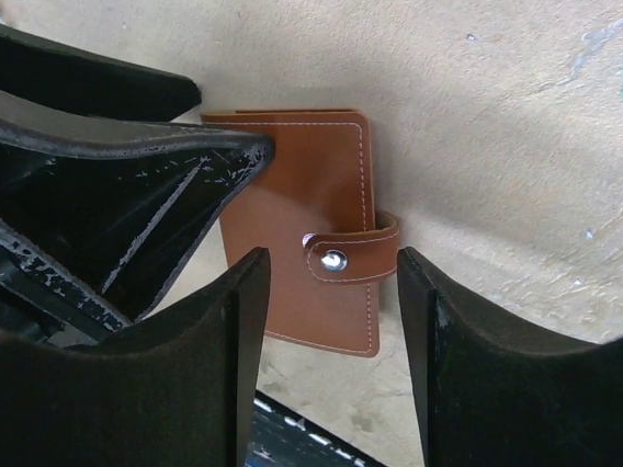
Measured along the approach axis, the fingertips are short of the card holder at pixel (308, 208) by 28 millimetres.
